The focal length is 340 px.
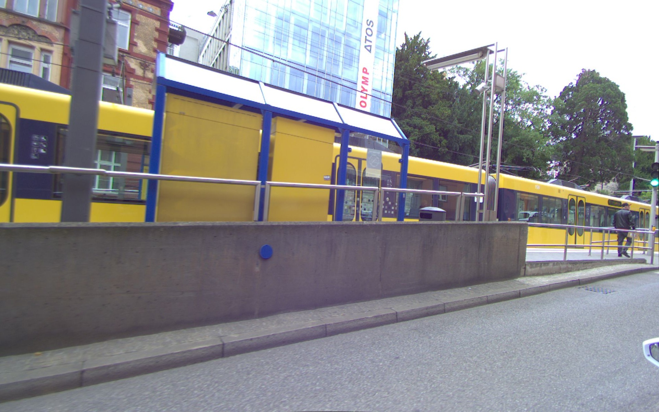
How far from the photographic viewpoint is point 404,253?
522 centimetres

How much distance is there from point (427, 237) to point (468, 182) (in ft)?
20.0

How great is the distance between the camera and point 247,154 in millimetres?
4274

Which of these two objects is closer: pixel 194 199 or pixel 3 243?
pixel 3 243

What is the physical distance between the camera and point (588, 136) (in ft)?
153

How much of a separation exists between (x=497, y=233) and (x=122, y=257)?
6029 millimetres

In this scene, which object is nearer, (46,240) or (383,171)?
(46,240)

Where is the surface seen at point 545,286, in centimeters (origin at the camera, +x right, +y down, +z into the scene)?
(402, 141, 637)

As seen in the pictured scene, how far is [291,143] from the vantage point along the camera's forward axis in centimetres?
457

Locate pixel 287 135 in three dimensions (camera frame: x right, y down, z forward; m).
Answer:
(-0.60, -0.94, 4.55)

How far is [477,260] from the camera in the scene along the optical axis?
20.2ft

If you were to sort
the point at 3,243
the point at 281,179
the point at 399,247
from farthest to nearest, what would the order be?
the point at 399,247, the point at 281,179, the point at 3,243

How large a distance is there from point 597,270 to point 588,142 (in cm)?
4958

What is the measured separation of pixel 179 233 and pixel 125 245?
497 mm

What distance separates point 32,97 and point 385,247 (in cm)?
599

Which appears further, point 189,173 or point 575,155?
point 575,155

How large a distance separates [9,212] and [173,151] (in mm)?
3553

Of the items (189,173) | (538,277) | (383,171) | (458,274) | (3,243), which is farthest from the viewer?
(383,171)

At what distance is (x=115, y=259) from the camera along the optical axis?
10.7ft

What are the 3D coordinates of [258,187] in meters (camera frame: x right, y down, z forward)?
(-0.94, -0.25, 4.33)

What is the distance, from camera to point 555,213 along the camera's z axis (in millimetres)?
13879

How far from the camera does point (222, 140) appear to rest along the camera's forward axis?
13.5 feet

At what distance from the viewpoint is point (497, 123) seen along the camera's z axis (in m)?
6.80
